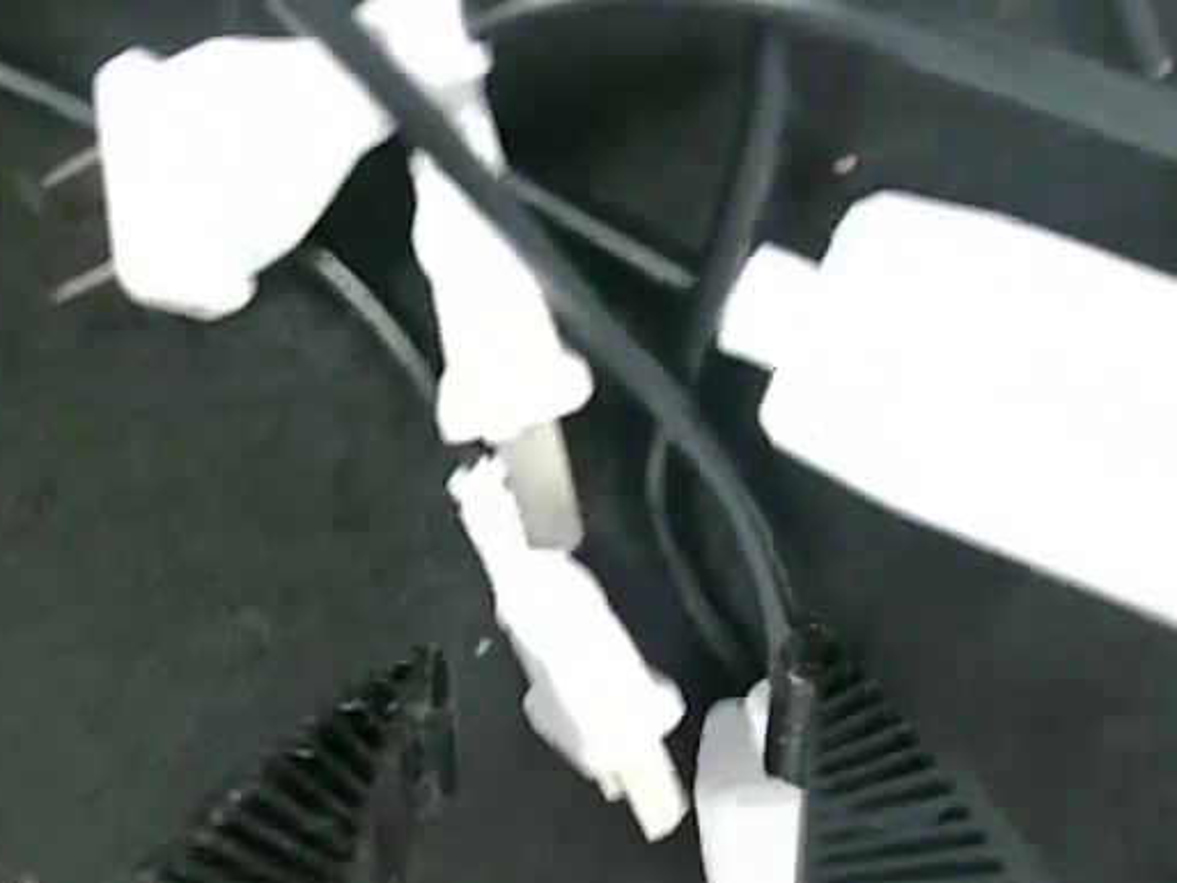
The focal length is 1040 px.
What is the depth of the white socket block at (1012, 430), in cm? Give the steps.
Actual span ≈ 2.9 cm
Endpoints: (971, 541), (1082, 245)
Span in pixels = √((1082 − 971)² + (541 − 245)²) = 316 px
Distance from the camera = focal length × actual span / span in pixels = 1040 × 2.9 / 316 = 9.5 cm
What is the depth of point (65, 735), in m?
0.156
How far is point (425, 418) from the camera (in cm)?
12.7
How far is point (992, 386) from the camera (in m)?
0.098
